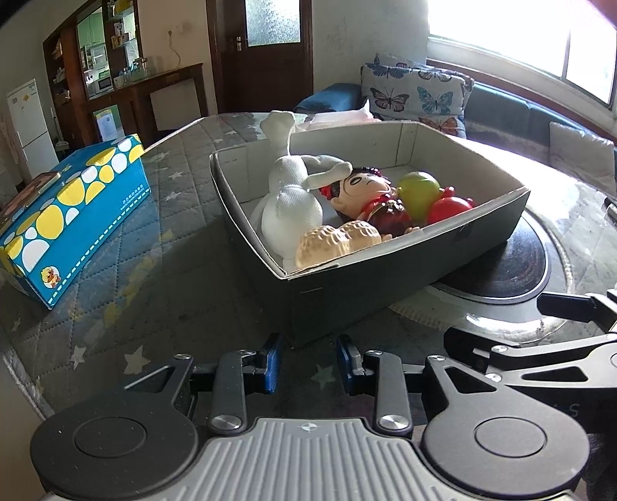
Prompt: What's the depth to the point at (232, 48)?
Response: Roughly 69.8 in.

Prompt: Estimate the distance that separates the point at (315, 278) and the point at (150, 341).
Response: Roughly 5.5 in.

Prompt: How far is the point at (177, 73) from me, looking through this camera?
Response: Roughly 62.4 in.

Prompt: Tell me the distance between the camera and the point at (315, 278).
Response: Roughly 5.5 in.

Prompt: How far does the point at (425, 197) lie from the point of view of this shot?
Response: Roughly 9.4 in.

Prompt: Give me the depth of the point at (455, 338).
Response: Roughly 5.5 in.

